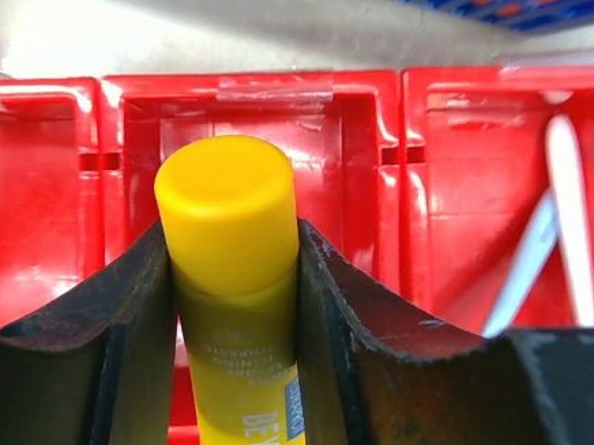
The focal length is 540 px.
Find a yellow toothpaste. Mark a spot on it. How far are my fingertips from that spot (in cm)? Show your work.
Where the fingertips would meet: pixel (236, 229), depth ≈ 14.9 cm
Yellow toothpaste: pixel (225, 189), depth ≈ 10.3 cm
Forward = object depth - fingertip depth = 10.3 - 14.9 = -4.6 cm
Right of the fingertips ≈ -0.2 cm
Down from the fingertips ≈ -1.3 cm
Total distance = √(forward² + right² + down²) = √((-4.6)² + (-0.2)² + (-1.3)²) = 4.8 cm
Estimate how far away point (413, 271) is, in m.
0.21
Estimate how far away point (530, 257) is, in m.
0.27
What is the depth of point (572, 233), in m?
0.26
